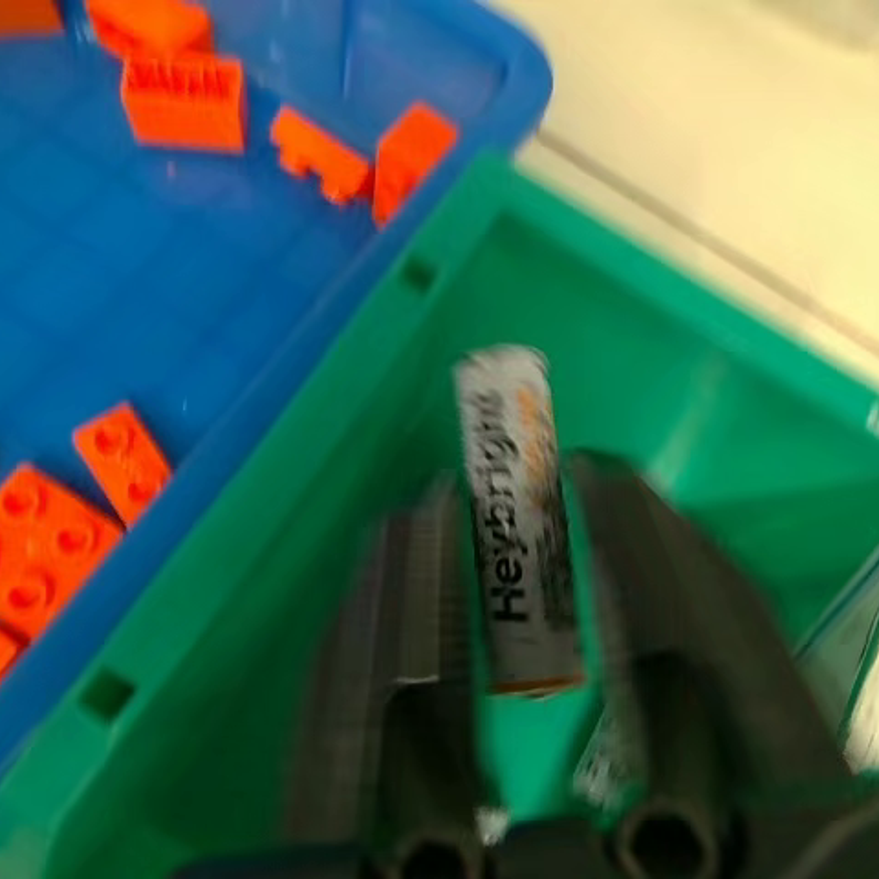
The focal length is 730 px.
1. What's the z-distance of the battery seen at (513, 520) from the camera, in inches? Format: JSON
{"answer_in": 4.0}
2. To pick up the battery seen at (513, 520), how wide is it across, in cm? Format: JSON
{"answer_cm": 1.3}
